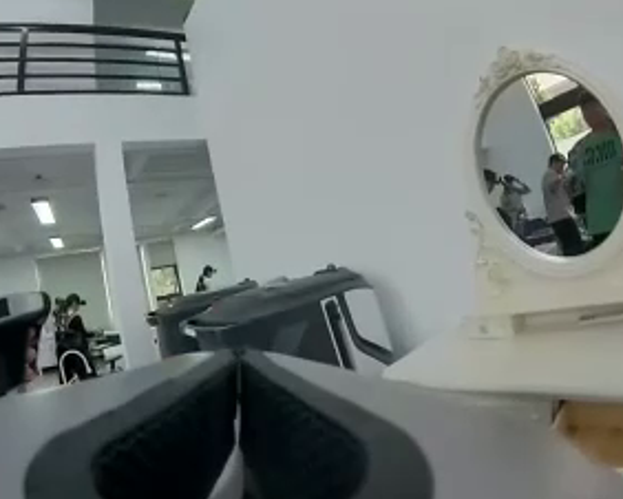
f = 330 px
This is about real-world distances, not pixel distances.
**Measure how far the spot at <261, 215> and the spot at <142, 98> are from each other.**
1.53 m.

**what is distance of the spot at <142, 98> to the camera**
2.39 m.

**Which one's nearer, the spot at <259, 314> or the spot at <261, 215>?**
The spot at <259, 314>.

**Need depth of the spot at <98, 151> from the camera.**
2.12 m.

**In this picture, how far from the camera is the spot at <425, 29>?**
1.09 m.

